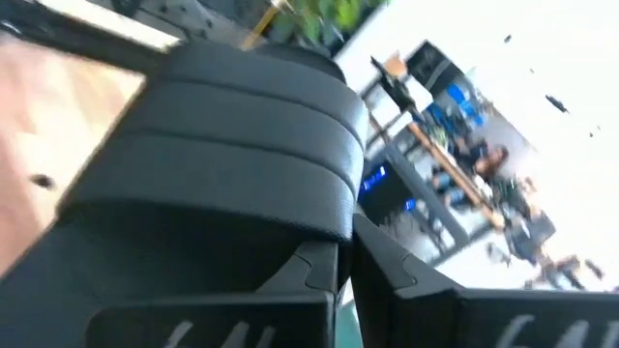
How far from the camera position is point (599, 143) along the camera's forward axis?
3083 mm

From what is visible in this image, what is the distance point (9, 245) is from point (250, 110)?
0.905 feet

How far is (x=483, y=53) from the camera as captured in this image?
11.063 feet

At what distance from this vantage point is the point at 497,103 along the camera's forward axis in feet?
11.081

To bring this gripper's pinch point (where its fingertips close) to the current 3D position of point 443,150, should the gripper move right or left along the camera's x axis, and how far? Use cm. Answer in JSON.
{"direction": "right", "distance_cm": 112.6}

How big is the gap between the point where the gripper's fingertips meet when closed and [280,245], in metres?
0.027

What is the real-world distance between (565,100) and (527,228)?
1372mm

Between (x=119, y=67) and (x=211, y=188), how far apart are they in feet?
1.750

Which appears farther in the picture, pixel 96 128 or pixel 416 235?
pixel 416 235

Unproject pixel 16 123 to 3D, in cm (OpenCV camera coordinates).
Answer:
(-31.5, -5.5, 32.7)

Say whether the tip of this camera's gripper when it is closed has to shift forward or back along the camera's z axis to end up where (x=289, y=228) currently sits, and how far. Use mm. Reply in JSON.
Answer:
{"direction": "back", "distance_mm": 18}

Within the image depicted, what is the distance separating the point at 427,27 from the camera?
11.623ft

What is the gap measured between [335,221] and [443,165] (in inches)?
109.93

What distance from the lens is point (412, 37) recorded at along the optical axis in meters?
3.616

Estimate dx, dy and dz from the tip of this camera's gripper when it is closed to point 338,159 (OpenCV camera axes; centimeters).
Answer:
(-0.3, -2.4, 0.3)

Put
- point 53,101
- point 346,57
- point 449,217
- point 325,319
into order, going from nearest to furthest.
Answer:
point 325,319 → point 53,101 → point 449,217 → point 346,57

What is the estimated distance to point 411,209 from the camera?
2.990m

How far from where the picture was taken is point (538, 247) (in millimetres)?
3327

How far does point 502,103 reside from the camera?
3358mm

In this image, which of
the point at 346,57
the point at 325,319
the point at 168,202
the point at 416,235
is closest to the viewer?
the point at 325,319

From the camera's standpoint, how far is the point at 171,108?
0.366 ft

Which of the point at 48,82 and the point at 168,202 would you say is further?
the point at 48,82

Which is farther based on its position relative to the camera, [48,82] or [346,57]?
[346,57]

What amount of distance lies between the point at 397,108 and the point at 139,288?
356.5 cm

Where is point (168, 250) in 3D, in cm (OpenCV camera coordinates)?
(-4.3, 2.2, 9.1)

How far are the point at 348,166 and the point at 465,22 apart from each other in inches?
158.38

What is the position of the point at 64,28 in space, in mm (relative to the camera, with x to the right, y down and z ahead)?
(-370, -216, 456)
